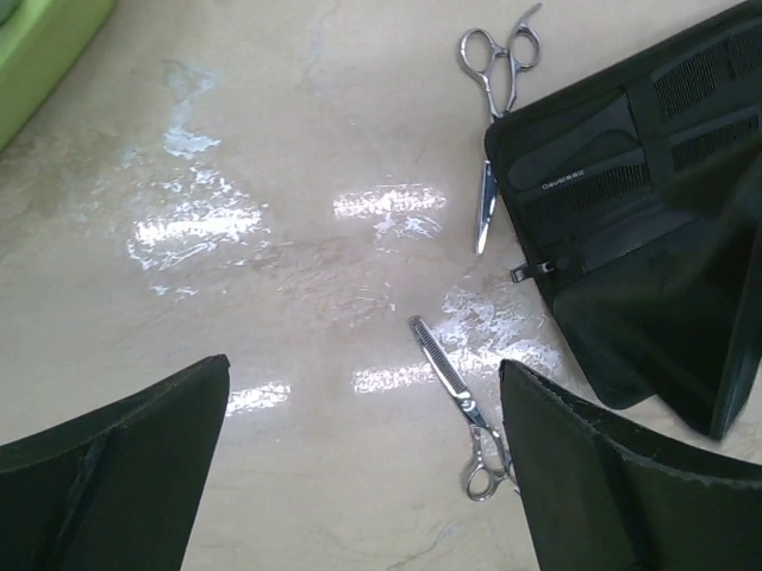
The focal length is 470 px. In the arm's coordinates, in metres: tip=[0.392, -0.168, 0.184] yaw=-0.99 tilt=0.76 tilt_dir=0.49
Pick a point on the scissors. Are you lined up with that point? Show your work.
Scissors: pixel (495, 475)
Spot straight below the gripper: (350, 304)
Gap right in the image ≈ 0.107 m
Gap up in the image ≈ -0.127 m
Image right, in the arm's axes = (cos(yaw), sin(yaw)) = (cos(-0.99), sin(-0.99)) = (0.549, -0.836)
Image up, in the arm's axes = (-sin(yaw), cos(yaw)) = (0.836, 0.549)
Move = gap right × image right + gap up × image up = 0.107 × (0.549, -0.836) + (-0.127) × (0.836, 0.549) = (-0.047, -0.159) m
Target = tip + move = (0.392, -0.168) + (-0.047, -0.159) = (0.345, -0.327) m
Length of the move = √((-0.047)² + (-0.159)²) = 0.166 m
Lined up (within 0.02 m)? 0.166 ≥ 0.02, so no
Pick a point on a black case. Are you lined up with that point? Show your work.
Black case: pixel (580, 217)
Spot straight below the gripper: (350, 304)
Gap right in the image ≈ 0.156 m
Gap up in the image ≈ 0.060 m
Image right, in the arm's axes = (cos(yaw), sin(yaw)) = (cos(-0.99), sin(-0.99)) = (0.549, -0.836)
Image up, in the arm's axes = (-sin(yaw), cos(yaw)) = (0.836, 0.549)
Move = gap right × image right + gap up × image up = 0.156 × (0.549, -0.836) + 0.060 × (0.836, 0.549) = (0.136, -0.097) m
Target = tip + move = (0.392, -0.168) + (0.136, -0.097) = (0.528, -0.265) m
Length of the move = √(0.136² + (-0.097)²) = 0.167 m
Lined up (within 0.02 m)? 0.167 ≥ 0.02, so no
